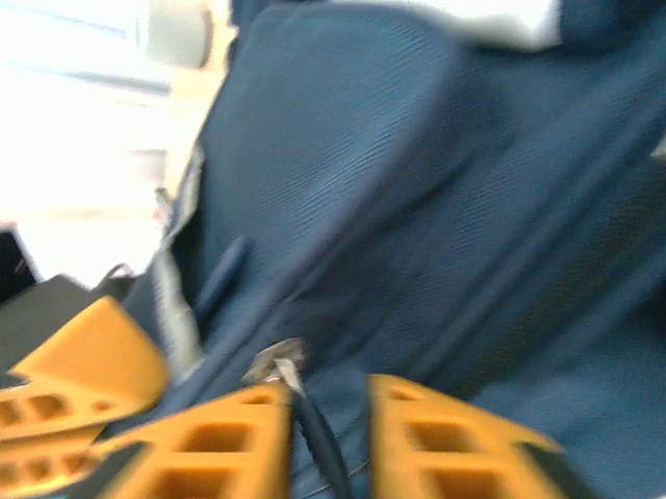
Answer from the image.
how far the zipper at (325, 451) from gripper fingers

0.7 inches

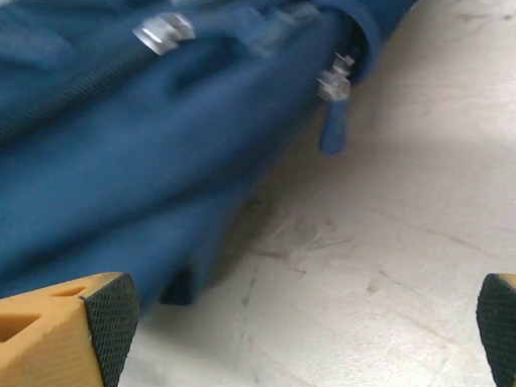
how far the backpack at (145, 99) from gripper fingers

4.9 inches

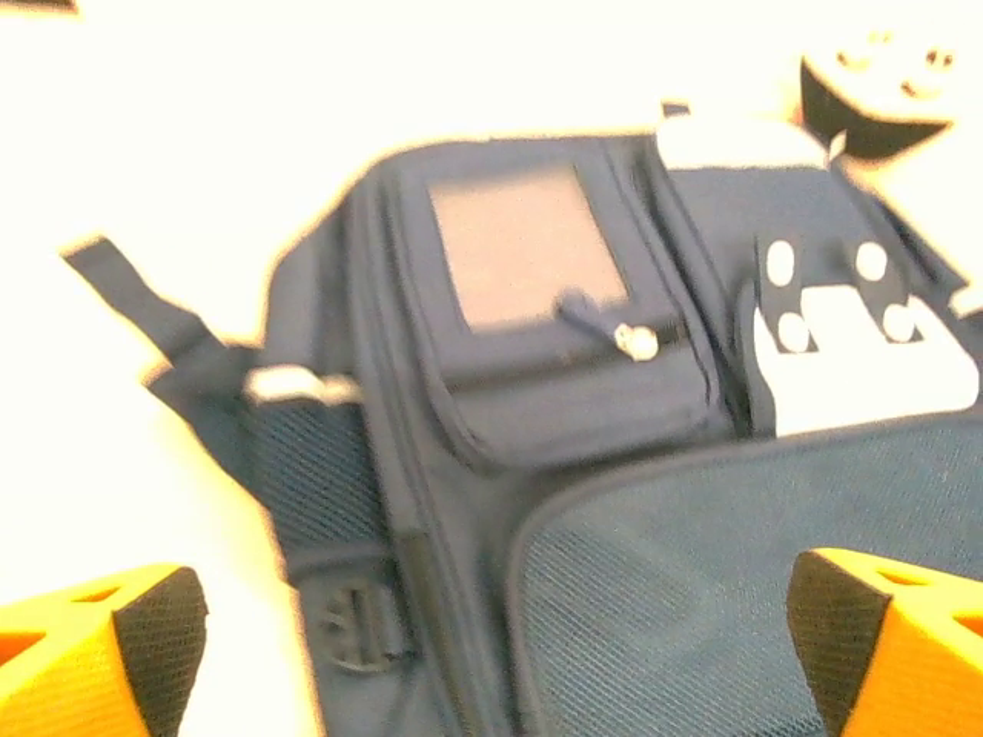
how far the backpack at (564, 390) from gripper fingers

5.7 inches

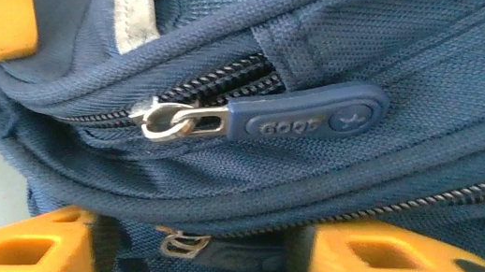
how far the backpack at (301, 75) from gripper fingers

1.9 inches

